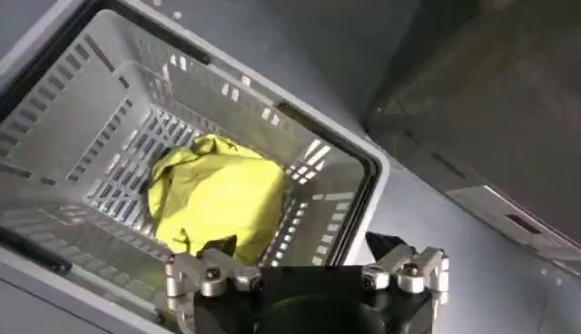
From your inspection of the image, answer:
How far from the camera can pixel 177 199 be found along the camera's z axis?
1.346ft

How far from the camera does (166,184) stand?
43.8cm

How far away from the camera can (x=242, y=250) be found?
17.15 inches
